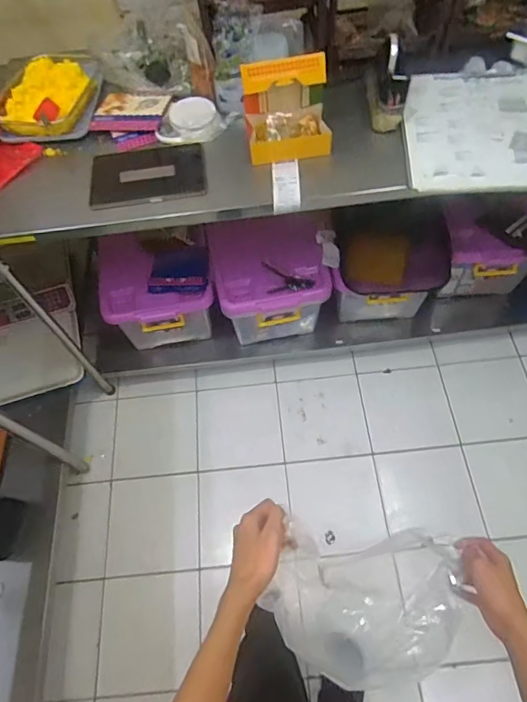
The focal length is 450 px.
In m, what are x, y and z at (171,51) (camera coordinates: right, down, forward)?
(-0.231, -0.753, 1.125)

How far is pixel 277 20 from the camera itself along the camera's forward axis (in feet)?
3.264

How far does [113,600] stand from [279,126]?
4.619ft

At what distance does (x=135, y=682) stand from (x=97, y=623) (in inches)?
7.88

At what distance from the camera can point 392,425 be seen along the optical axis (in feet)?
5.202

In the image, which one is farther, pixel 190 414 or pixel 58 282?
pixel 190 414

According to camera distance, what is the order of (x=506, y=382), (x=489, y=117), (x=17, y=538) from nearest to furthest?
(x=489, y=117) < (x=17, y=538) < (x=506, y=382)

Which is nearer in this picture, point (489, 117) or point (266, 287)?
point (489, 117)

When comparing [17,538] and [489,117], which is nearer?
[489,117]

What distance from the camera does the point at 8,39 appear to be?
4.452ft

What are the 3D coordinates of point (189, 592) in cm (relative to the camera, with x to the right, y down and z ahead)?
(-23.1, 75.7, 140.5)

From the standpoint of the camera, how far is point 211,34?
1011mm

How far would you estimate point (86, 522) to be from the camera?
141.2cm

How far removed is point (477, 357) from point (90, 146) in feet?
4.676

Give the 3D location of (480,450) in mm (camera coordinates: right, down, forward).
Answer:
(736, 339, 1521)

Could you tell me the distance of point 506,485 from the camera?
1470 mm

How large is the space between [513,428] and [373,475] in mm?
504

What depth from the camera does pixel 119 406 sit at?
1576 mm

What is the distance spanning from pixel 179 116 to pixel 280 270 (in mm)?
521

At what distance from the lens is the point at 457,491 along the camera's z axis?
1487mm

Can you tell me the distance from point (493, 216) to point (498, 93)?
17.45 inches

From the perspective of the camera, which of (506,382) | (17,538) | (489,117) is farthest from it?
(506,382)

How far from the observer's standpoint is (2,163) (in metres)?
1.037
